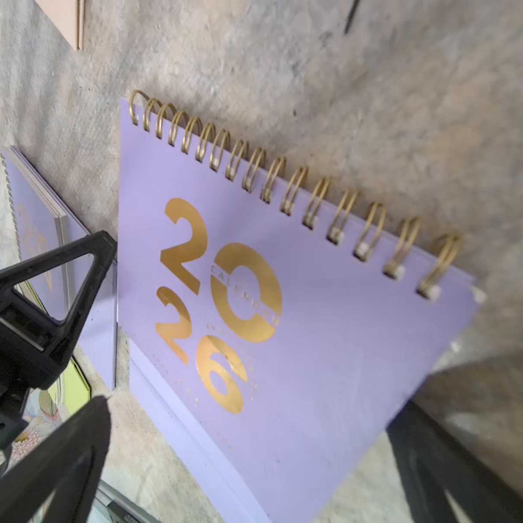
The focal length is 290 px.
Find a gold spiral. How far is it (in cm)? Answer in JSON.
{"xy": [296, 180], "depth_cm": 9.6}
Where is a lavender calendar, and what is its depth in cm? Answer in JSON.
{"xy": [290, 336], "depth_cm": 10.2}
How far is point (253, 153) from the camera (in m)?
0.11
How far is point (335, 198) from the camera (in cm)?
9.2
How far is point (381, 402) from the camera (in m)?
0.09
